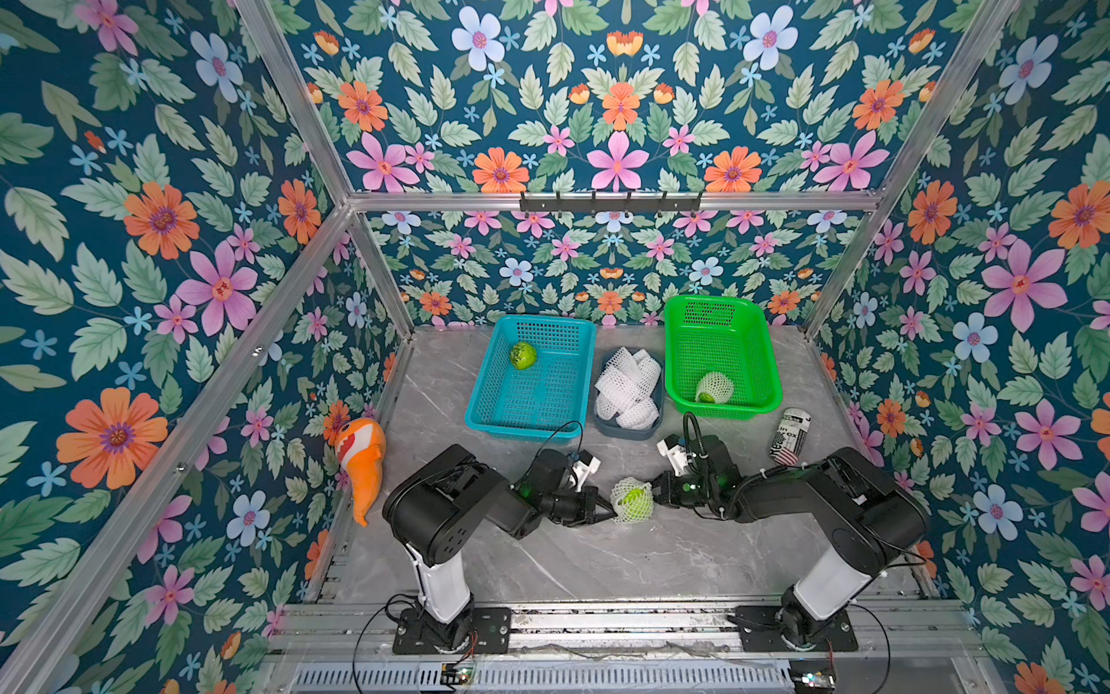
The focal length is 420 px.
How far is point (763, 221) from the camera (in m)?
1.010
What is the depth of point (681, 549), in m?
0.847
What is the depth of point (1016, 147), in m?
0.676
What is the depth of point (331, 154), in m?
0.867
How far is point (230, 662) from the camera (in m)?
0.667
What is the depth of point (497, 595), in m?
0.797
